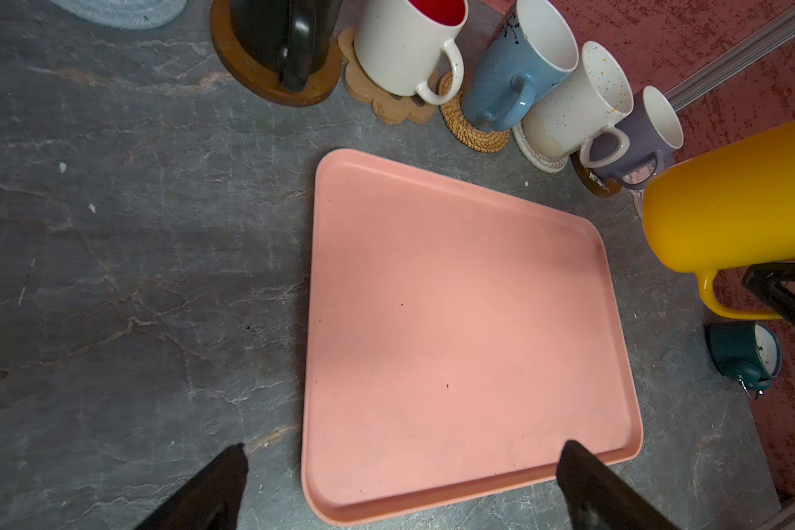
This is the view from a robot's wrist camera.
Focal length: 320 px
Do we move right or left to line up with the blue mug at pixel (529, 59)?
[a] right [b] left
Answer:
[a]
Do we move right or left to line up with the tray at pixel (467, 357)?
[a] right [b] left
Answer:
[a]
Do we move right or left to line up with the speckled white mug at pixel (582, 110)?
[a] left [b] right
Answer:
[b]
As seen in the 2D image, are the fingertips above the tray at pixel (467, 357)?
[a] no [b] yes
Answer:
[a]
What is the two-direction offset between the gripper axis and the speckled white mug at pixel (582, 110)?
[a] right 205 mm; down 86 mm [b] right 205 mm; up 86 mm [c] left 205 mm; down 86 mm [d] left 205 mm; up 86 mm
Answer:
[b]
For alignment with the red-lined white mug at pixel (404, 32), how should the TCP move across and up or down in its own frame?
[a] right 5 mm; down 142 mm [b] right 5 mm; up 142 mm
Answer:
[b]
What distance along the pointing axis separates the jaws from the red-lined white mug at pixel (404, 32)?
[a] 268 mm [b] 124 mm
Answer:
[a]
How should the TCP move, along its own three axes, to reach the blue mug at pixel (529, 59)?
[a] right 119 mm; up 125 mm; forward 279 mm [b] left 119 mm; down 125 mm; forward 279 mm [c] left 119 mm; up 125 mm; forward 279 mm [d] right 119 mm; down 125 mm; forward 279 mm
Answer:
[a]
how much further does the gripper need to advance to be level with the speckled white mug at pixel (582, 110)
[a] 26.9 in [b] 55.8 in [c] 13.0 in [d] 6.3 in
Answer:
[c]
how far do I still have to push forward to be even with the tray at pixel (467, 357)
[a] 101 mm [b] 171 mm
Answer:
[b]
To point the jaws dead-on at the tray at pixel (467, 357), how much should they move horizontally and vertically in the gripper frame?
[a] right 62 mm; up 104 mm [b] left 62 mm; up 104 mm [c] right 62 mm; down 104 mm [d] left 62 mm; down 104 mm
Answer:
[c]
